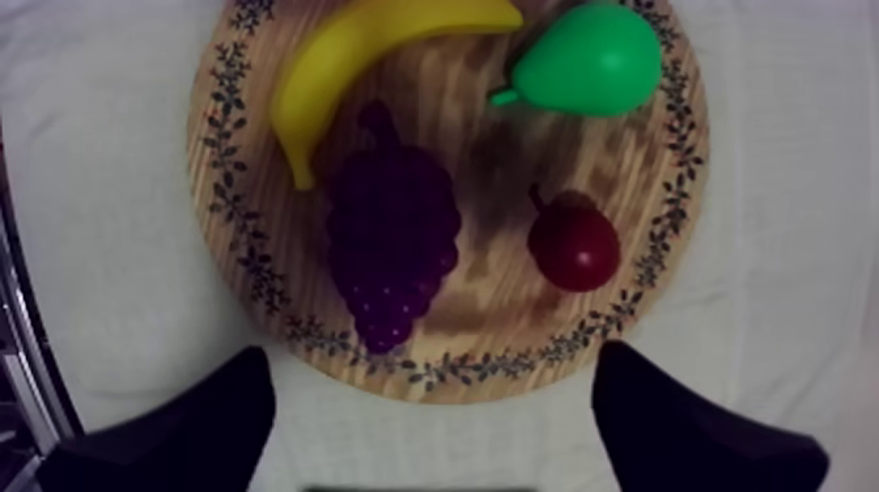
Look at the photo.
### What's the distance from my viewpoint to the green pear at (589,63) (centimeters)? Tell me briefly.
The green pear at (589,63) sits 22.5 cm from the camera.

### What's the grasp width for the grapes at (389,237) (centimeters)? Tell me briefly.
In reality, the grapes at (389,237) is 6.2 cm wide.

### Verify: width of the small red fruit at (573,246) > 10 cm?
Nope.

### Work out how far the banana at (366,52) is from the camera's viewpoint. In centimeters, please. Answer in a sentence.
The range from the camera to the banana at (366,52) is 22.3 cm.

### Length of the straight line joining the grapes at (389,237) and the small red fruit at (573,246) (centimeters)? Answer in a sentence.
In the real scene, the grapes at (389,237) and the small red fruit at (573,246) are separated by 9.4 cm, point to point.

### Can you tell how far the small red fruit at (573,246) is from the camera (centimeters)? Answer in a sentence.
Along the camera's viewing axis, the small red fruit at (573,246) is 25.6 cm out.

